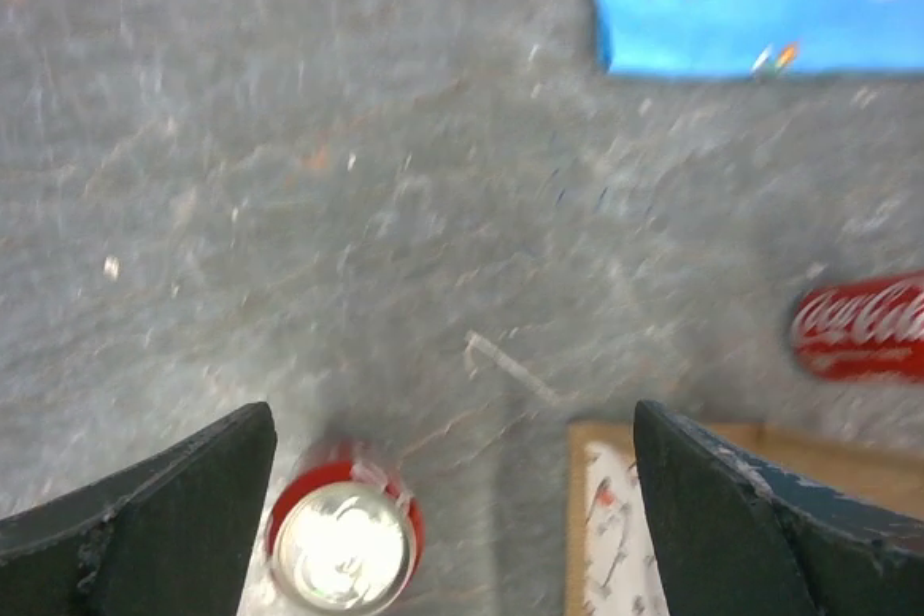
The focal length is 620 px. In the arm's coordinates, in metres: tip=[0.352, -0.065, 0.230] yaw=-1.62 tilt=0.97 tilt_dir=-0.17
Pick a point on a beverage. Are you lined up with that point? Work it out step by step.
Beverage: pixel (343, 539)
Going straight down, the gripper lands at: (391, 396)
Error right in the picture ≈ -0.025 m
Error up in the picture ≈ -0.053 m
Picture right, in the arm's axes = (cos(yaw), sin(yaw)) = (cos(-1.62), sin(-1.62)) = (-0.049, -0.999)
Picture up, in the arm's axes = (-sin(yaw), cos(yaw)) = (0.999, -0.049)
Move = error right × picture right + error up × picture up = -0.025 × (-0.049, -0.999) + (-0.053) × (0.999, -0.049) = (-0.052, 0.028) m
New position = tip + move = (0.352, -0.065) + (-0.052, 0.028) = (0.300, -0.037) m
Length of the move = √((-0.052)² + 0.028²) = 0.059 m
Lined up (within 0.02 m)? 0.059 ≥ 0.02, so no
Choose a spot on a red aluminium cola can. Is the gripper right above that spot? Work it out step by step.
Red aluminium cola can: pixel (880, 329)
Going straight down, the gripper lands at: (391, 396)
Error right in the picture ≈ 0.259 m
Error up in the picture ≈ 0.035 m
Picture right, in the arm's axes = (cos(yaw), sin(yaw)) = (cos(-1.62), sin(-1.62)) = (-0.049, -0.999)
Picture up, in the arm's axes = (-sin(yaw), cos(yaw)) = (0.999, -0.049)
Move = error right × picture right + error up × picture up = 0.259 × (-0.049, -0.999) + 0.035 × (0.999, -0.049) = (0.022, -0.260) m
New position = tip + move = (0.352, -0.065) + (0.022, -0.260) = (0.374, -0.325) m
Length of the move = √(0.022² + (-0.260)²) = 0.261 m
Lined up (within 0.02 m)? 0.261 ≥ 0.02, so no
